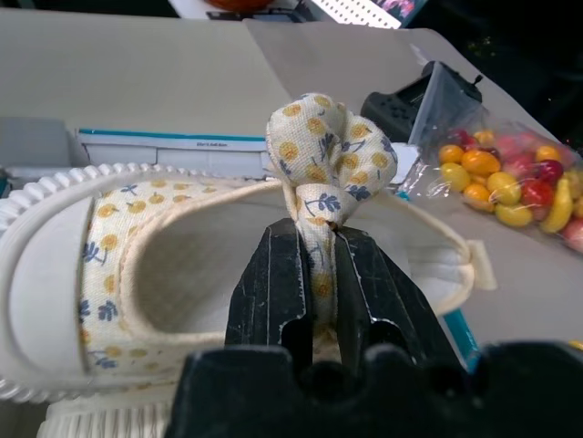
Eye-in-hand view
Depth of the point at column 144, row 307 from the viewer?
=> 10.3 cm
Where along the depth axis is the point at column 551, row 230, counting from the camera?
=> 32.5 cm
How far does the point at column 44, row 231 lie from the point of view of this shot?
=> 10.2 cm
From the camera's point of view, how much farther is the point at column 452, row 150 than the point at column 155, row 206?
=> 24.5 cm
Checking: how far is the point at column 155, row 206 from the point at column 452, row 150?
=> 32.3 cm
Work out how far the point at column 361, row 255 is from the camera's viewpoint.
=> 7.9 cm
In this picture, how far from the camera is the point at column 286, row 74?
=> 44.3 cm
